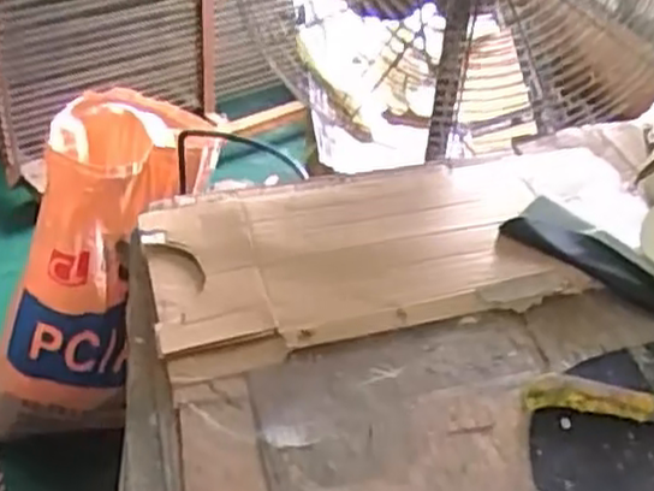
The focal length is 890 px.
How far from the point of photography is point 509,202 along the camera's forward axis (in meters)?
1.13

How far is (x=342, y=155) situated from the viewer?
197.0 cm

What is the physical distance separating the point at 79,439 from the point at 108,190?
0.59m

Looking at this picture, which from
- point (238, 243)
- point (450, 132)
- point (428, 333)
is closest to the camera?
point (428, 333)

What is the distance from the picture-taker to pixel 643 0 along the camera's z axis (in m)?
1.30

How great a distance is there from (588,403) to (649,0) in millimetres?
710

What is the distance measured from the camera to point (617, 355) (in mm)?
933

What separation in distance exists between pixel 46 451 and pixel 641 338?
1.27 meters

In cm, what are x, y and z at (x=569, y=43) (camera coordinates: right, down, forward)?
(35.1, -29.1, 129.1)

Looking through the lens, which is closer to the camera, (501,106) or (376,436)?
(376,436)

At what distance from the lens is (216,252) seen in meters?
1.05

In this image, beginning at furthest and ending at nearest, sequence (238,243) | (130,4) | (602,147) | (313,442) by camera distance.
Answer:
(130,4) > (602,147) > (238,243) > (313,442)

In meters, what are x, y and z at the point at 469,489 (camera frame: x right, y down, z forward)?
(0.131, 0.224, 0.818)

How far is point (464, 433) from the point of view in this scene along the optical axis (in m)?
0.85

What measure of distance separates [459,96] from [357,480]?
2.403ft

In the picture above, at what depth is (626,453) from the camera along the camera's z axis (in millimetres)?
839

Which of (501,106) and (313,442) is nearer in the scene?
(313,442)

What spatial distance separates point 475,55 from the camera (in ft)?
4.38

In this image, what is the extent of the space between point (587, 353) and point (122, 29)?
198.4cm

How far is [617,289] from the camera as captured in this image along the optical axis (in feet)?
3.25

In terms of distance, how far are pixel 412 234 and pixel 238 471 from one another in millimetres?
374

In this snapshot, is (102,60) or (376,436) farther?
(102,60)

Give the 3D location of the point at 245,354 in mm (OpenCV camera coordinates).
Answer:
(-85, 113, 926)
